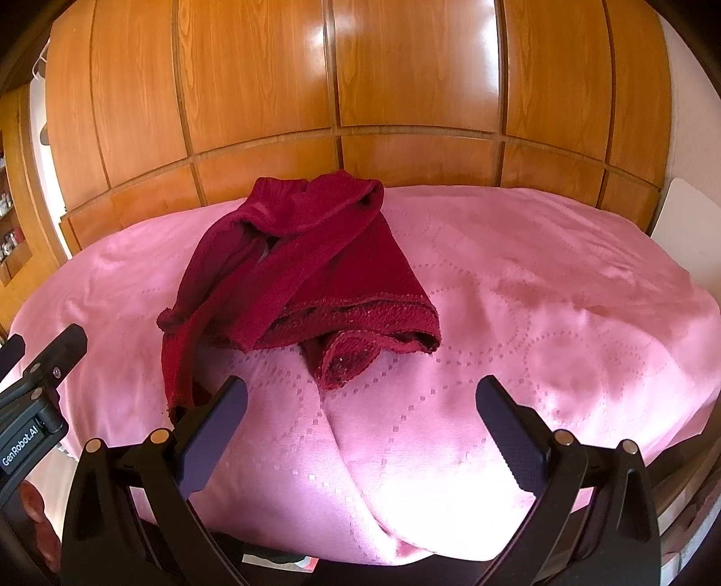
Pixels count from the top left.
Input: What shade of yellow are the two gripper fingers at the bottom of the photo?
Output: They're black, not yellow.
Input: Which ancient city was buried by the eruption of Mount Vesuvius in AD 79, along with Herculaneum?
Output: Pompeii was buried by the eruption along with Herculaneum.
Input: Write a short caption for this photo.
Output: Crumpled dark red cloth on a pink cover
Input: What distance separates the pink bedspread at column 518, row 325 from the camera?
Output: 0.22 metres
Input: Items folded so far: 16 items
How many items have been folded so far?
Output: 16 items
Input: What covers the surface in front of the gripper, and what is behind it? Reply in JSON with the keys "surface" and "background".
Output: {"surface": "pink patterned fabric", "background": "glossy brown wooden panels"}
